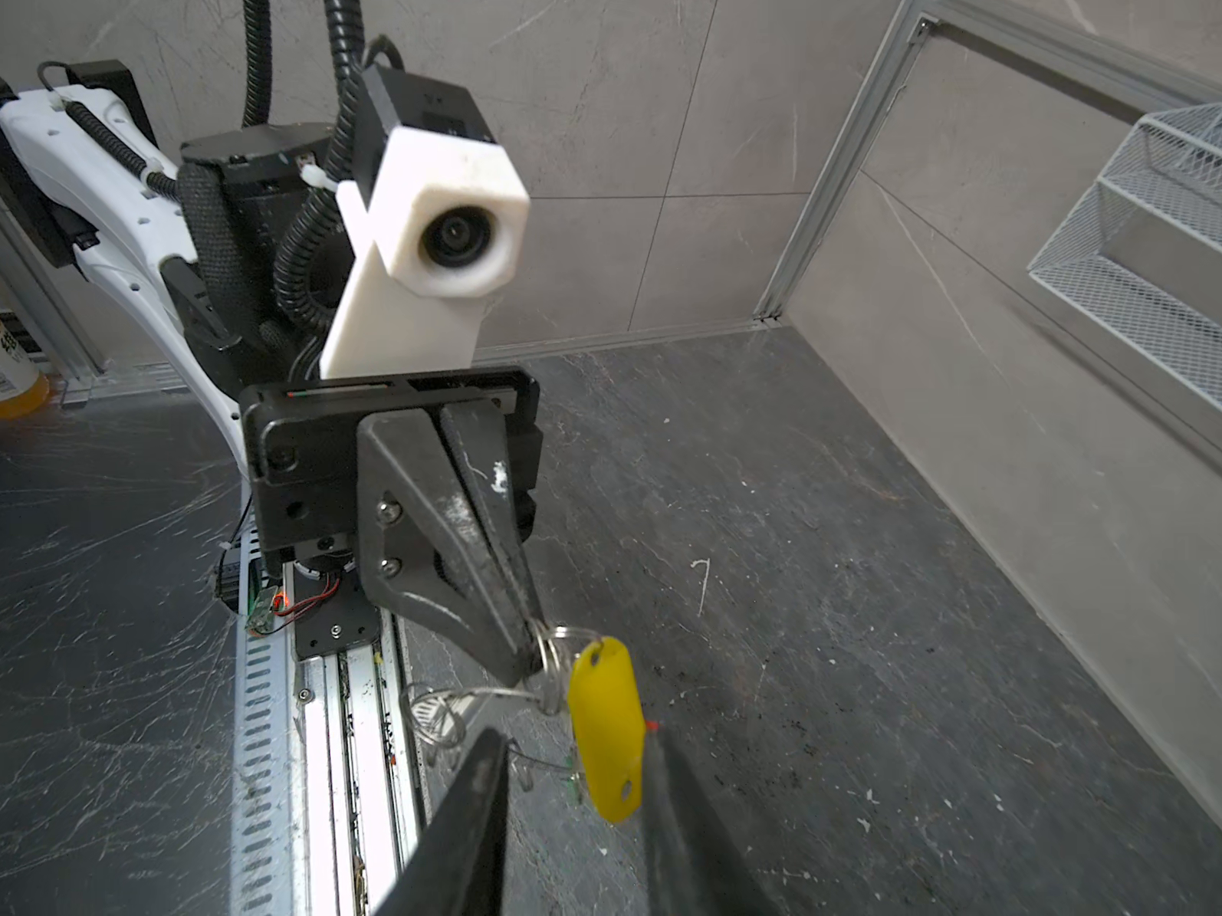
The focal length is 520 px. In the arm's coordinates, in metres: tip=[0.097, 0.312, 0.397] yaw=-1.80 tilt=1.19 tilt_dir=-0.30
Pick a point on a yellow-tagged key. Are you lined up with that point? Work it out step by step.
Yellow-tagged key: pixel (607, 719)
Where the gripper would land if lowered vertically: (485, 888)
Gap right in the image: about 0.014 m
Gap up in the image: about 0.014 m
Image right, in the arm's axes = (cos(yaw), sin(yaw)) = (cos(-1.80), sin(-1.80)) = (-0.227, -0.974)
Image up, in the arm's axes = (-sin(yaw), cos(yaw)) = (0.974, -0.227)
Move = gap right * image right + gap up * image up = 0.014 * (-0.227, -0.974) + 0.014 * (0.974, -0.227) = (0.010, -0.017) m
New position = tip + move = (0.097, 0.312) + (0.010, -0.017) = (0.107, 0.295) m
Length of the move = sqrt(0.010^2 + (-0.017)^2) = 0.01972 m
Lined up (within 0.02 m)? 0.01972 < 0.02, so yes
